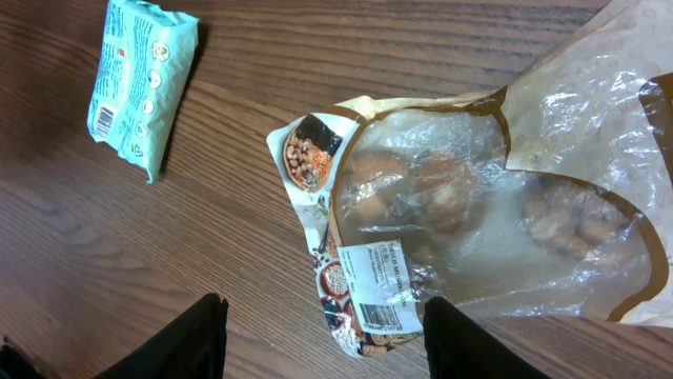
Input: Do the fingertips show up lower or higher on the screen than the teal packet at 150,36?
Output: lower
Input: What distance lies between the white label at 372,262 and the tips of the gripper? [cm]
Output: 7.9 cm
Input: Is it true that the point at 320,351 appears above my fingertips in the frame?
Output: no
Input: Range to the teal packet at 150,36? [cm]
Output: 22.0 cm
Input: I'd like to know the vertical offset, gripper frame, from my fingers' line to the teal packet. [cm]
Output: up: 6.9 cm
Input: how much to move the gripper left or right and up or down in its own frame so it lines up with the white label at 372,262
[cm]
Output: right: 1.9 cm; down: 3.4 cm
